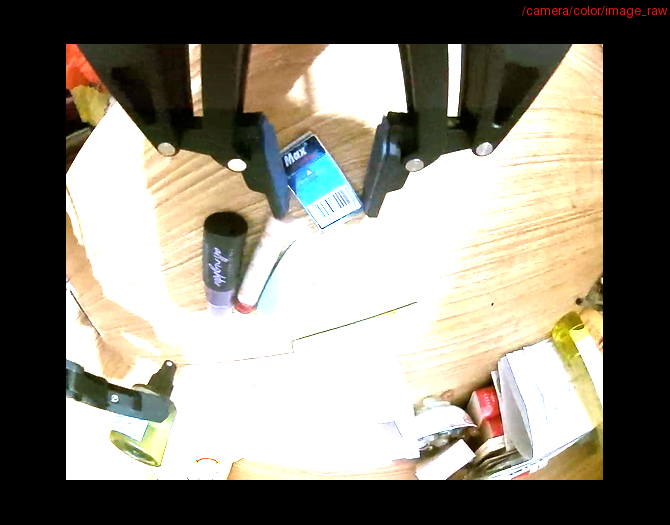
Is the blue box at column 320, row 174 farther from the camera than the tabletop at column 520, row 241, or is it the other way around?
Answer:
The tabletop
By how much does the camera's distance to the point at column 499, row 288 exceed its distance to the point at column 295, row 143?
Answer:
5.3 centimetres
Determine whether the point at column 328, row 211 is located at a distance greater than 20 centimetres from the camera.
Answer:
No
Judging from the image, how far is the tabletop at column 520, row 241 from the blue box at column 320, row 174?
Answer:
14.9 centimetres
